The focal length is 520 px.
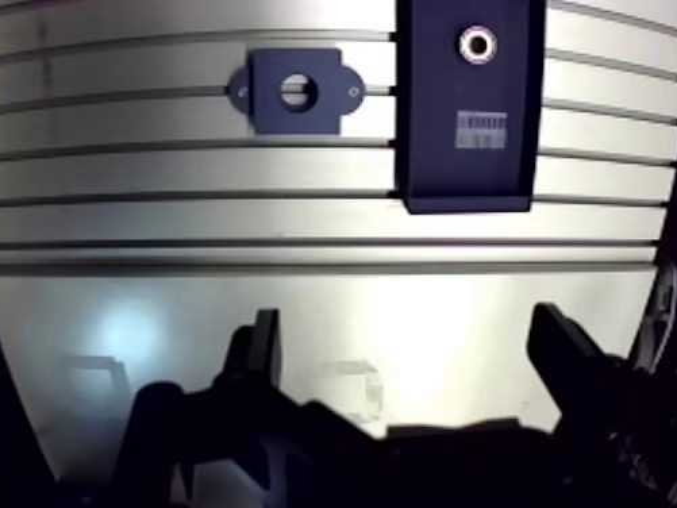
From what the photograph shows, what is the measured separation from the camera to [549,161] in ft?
1.618

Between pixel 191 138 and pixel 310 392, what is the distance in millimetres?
313

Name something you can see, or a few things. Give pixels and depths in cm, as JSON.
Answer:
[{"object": "tray", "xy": [434, 100], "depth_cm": 45.4}, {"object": "bearing", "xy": [477, 43], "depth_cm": 43.2}, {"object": "housing", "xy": [292, 91], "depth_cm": 44.6}]

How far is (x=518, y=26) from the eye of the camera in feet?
1.402

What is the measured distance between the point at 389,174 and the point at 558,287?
9.41 inches

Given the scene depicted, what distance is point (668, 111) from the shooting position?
1.559ft

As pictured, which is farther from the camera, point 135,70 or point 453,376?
point 453,376

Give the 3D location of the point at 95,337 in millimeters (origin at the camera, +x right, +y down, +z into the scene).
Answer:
(-269, 92, 525)

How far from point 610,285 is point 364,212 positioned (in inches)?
12.19

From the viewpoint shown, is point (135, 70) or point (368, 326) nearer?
point (135, 70)

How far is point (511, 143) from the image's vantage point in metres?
0.476

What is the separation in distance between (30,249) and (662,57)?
0.713 metres

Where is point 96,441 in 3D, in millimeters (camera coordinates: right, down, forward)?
(-316, 247, 598)

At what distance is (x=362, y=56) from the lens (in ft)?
1.439

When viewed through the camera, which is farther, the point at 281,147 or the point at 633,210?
the point at 633,210

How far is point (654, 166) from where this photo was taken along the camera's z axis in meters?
0.504

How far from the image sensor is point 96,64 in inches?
16.44

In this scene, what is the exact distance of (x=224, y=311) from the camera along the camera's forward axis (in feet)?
1.724
